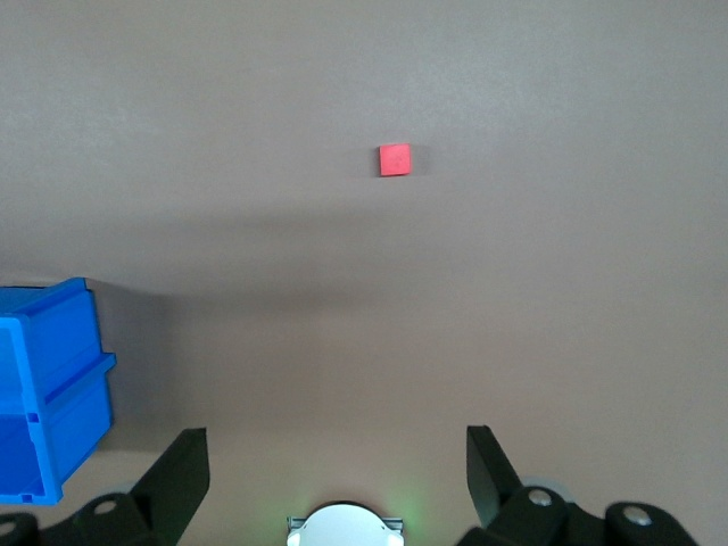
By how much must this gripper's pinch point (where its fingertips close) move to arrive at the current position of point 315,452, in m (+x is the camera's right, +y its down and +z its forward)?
(-0.068, 0.213, 0.511)

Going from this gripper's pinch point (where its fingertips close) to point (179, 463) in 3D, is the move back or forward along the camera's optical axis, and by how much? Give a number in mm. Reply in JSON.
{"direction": "back", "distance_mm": 37}

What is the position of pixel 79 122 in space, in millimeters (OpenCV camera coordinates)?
(-365, -193, 553)

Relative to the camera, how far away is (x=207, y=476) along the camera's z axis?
0.153 meters

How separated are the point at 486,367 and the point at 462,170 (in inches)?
10.88

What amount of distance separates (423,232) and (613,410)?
38.1cm

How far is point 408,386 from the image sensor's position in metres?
0.635

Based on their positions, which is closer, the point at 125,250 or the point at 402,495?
the point at 125,250

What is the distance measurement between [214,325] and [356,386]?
221 millimetres

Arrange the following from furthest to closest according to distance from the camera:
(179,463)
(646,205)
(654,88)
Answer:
(646,205) > (654,88) > (179,463)

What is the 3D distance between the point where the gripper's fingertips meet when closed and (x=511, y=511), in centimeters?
7.7

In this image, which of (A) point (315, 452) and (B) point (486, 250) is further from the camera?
(A) point (315, 452)

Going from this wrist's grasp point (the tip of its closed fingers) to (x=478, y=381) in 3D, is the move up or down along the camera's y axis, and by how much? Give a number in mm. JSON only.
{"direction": "down", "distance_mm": 93}

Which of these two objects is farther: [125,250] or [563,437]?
[563,437]

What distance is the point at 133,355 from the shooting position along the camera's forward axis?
0.643 m

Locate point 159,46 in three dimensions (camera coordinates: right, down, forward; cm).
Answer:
(-24.8, -27.4, 52.2)

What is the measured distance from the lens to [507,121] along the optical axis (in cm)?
52.7

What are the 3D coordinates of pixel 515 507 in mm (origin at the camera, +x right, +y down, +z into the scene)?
(35, 54, 101)

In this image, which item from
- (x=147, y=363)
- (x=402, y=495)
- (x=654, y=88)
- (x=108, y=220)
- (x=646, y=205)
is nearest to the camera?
(x=654, y=88)

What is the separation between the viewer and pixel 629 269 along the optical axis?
0.570 metres

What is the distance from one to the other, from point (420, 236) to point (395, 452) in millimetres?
335

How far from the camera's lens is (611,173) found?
0.538 meters

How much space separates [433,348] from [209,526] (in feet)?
1.604

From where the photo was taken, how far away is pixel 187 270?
0.601 m

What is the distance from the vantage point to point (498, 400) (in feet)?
2.080

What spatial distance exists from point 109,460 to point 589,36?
899 millimetres

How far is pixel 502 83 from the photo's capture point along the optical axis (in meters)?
0.515
